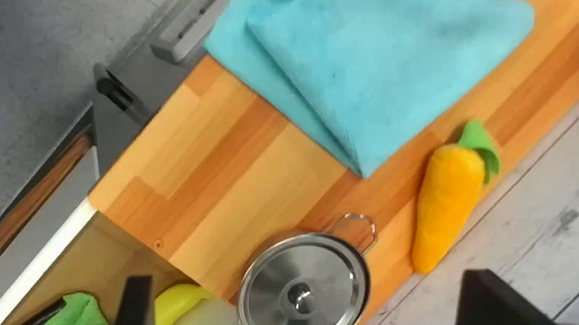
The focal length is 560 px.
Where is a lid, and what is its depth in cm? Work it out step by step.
Pixel: (304, 283)
Edges: (238, 304), (368, 282)
Apparent size = sqrt((368 - 238)^2 + (304 - 282)^2) = 132 px
Physical size ≈ 9.9 cm
Distance = focal length * physical size / apparent size = 560 * 9.9 / 132 = 42.0 cm
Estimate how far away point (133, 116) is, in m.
0.481
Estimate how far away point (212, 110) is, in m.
0.388
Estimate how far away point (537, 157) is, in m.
0.420
